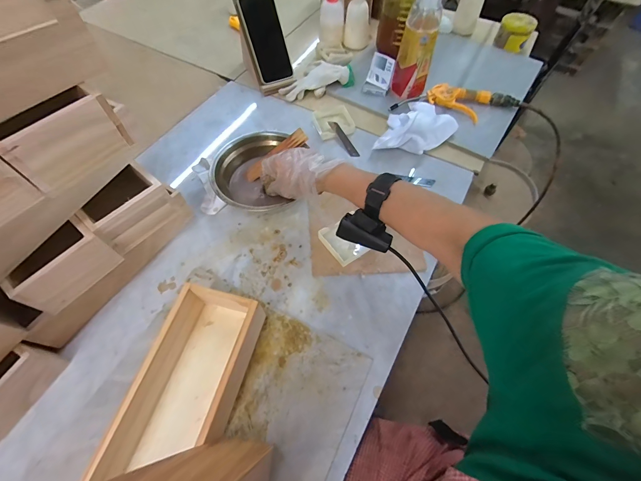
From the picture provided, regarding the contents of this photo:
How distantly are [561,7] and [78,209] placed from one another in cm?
289.6

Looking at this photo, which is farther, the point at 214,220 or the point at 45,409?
the point at 214,220

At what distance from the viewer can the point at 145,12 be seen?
0.90 meters

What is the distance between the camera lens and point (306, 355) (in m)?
0.40

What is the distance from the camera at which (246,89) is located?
0.71 metres

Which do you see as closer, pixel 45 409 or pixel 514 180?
pixel 45 409

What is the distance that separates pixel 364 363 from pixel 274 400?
12.4 centimetres

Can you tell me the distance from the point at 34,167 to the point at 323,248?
348 millimetres

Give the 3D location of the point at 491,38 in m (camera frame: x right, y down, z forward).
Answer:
(0.470, -0.556, 0.821)

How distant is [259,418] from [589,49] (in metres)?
2.88

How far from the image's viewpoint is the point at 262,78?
69.3 cm

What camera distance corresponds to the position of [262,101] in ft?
2.22

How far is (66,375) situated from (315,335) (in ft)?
1.08

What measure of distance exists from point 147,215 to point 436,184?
0.49m

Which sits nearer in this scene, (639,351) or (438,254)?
(639,351)

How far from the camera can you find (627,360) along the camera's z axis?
0.533 ft

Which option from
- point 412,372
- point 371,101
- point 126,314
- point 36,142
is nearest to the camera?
point 36,142

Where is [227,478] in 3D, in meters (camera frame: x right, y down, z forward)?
(-0.066, 0.168, 0.210)

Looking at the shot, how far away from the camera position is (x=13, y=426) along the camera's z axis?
0.36 m

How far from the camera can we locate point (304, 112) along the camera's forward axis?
0.65 metres

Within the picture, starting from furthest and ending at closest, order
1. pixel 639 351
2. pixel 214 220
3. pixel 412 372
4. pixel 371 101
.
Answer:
pixel 412 372, pixel 371 101, pixel 214 220, pixel 639 351

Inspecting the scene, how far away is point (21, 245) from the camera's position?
335mm

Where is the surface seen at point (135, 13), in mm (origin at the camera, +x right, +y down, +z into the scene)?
(-554, -682, 895)
